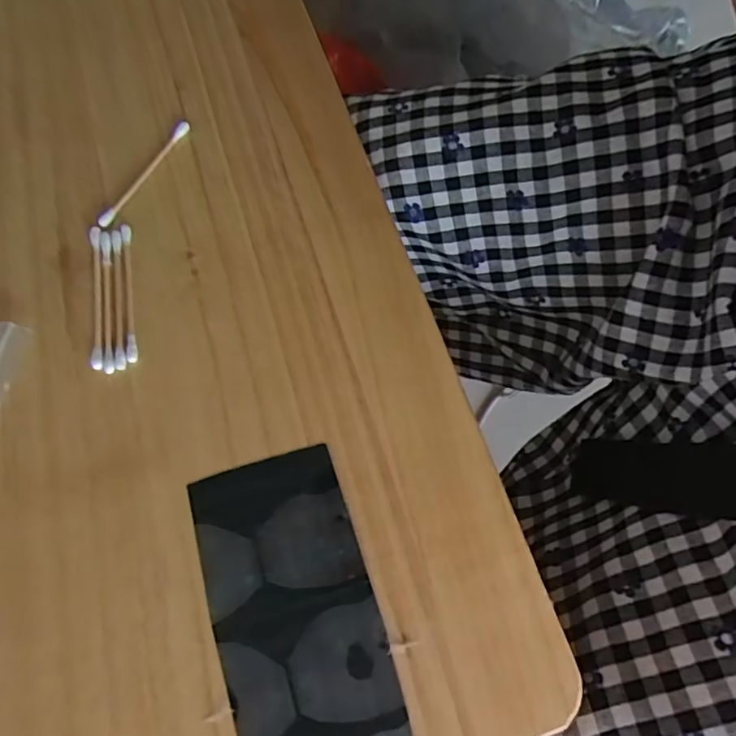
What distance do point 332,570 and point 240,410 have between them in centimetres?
7.7

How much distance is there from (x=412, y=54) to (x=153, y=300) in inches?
23.39

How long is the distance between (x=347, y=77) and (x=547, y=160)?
26.91 inches

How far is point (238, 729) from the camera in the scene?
205 millimetres

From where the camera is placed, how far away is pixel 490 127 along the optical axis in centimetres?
29.1

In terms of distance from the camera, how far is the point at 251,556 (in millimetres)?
225

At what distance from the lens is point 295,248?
0.903 ft

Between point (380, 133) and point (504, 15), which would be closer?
point (380, 133)

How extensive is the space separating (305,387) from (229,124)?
0.16 metres

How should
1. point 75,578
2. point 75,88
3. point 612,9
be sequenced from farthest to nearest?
point 612,9
point 75,88
point 75,578

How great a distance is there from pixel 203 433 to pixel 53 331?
0.275ft

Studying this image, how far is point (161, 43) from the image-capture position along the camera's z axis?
32.2cm

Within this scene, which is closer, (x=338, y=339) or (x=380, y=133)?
(x=338, y=339)

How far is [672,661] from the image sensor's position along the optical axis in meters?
0.23

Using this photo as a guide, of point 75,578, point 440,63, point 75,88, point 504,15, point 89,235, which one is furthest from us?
point 440,63

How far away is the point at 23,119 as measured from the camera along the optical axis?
0.30 meters

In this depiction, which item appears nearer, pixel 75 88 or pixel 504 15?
pixel 75 88

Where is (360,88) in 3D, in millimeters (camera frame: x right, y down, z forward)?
(-12, -436, 885)

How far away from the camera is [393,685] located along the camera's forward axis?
21.1 cm

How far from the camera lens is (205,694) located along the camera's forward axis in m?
0.21

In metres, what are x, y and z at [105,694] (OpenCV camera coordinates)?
(-0.096, 0.119, 0.207)

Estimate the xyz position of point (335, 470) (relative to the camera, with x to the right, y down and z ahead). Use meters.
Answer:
(-0.014, 0.043, 0.238)

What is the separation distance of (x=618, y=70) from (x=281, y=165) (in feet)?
0.58
